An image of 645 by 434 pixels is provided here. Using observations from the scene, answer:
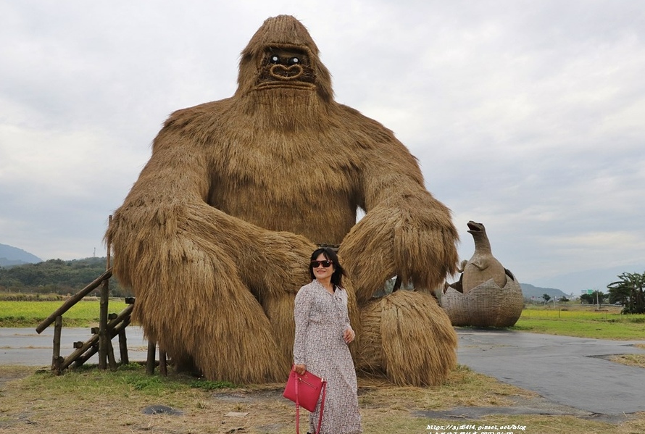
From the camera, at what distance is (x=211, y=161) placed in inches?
220

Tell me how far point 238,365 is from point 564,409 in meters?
2.33

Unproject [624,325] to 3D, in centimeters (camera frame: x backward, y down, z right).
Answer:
(-1130, 206, 572)

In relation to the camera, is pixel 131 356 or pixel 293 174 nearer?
pixel 293 174

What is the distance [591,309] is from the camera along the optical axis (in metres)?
14.9

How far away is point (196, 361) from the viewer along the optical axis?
475cm

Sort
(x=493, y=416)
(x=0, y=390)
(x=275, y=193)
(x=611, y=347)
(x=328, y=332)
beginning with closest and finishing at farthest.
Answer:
(x=328, y=332) < (x=493, y=416) < (x=0, y=390) < (x=275, y=193) < (x=611, y=347)

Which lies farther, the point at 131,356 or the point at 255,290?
the point at 131,356

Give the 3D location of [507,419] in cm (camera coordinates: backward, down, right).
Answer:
(-348, 118, 108)

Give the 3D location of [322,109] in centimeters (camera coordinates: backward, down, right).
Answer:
(-588, -108, 0)

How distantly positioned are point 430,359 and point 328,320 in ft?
7.34

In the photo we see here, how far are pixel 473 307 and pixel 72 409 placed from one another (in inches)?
353

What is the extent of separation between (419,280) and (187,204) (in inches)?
82.9

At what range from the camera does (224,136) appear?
5657 millimetres

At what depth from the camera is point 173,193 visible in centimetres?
510

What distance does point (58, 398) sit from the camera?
4251mm

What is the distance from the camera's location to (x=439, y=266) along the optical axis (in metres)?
5.15

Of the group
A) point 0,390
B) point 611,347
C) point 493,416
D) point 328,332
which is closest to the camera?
point 328,332

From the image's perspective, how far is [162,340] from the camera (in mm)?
4696

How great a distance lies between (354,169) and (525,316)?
10.5 metres

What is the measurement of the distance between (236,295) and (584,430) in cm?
262

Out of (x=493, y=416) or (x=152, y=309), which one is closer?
(x=493, y=416)

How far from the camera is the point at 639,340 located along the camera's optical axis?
852 cm
